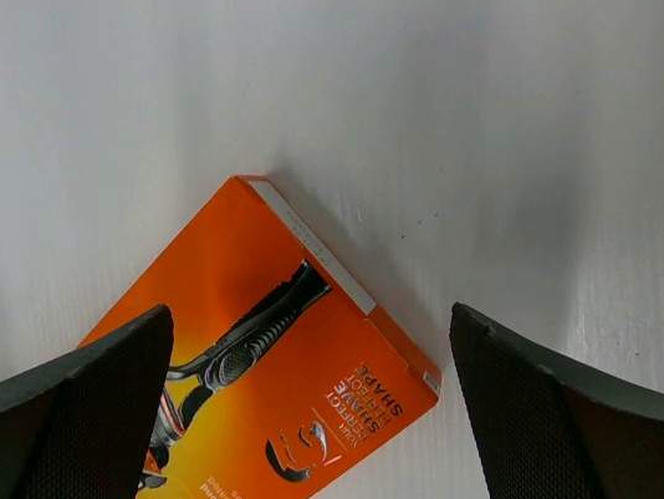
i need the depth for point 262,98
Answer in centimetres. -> Roughly 18.1 centimetres from the viewpoint.
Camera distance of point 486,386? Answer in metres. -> 0.121 metres.
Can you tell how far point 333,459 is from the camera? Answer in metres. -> Somewhere near 0.163 metres.
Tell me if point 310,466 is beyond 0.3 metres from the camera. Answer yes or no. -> No
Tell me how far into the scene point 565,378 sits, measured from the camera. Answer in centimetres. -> Point 565,378 sits about 9.0 centimetres away.
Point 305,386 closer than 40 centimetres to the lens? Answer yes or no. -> Yes
